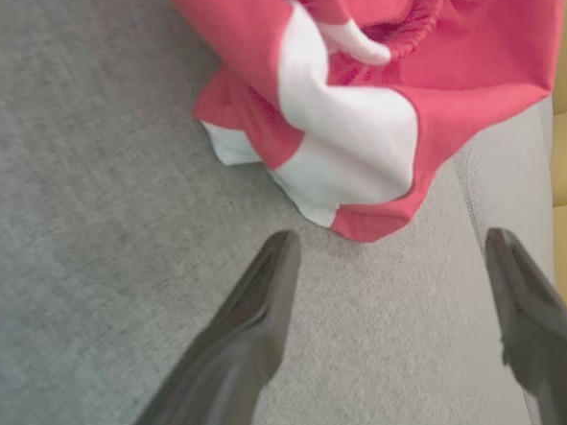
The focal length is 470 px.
camera depth of point <129, 333>:
0.127 metres
point <198, 20> distance from point <200, 224>:
0.059 metres
point <129, 333>–point <334, 45> distance:
0.090 metres
point <334, 45> or point <483, 318> in front:
Point <334, 45>
straight-line distance point <447, 239> to point <123, 236>:
0.237 metres
front-most of point <447, 239>, point <123, 236>:
Point <123, 236>
camera-to-point <200, 224> distance:
0.146 metres
camera range to point <198, 20>:
0.110 metres
